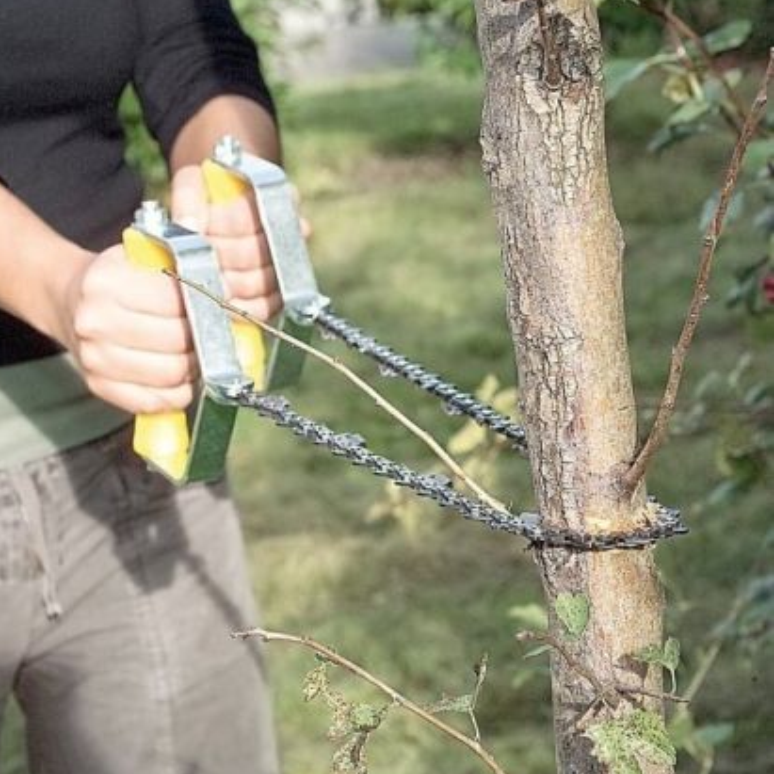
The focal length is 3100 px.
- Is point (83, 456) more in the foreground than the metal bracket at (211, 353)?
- No.
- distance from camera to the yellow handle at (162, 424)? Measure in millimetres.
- 1642 mm.
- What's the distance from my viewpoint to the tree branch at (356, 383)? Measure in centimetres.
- 146.1 cm.
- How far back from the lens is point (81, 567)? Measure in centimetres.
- 186.0 cm.
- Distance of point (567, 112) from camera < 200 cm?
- Yes.
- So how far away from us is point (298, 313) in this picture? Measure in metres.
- 1.662 m.
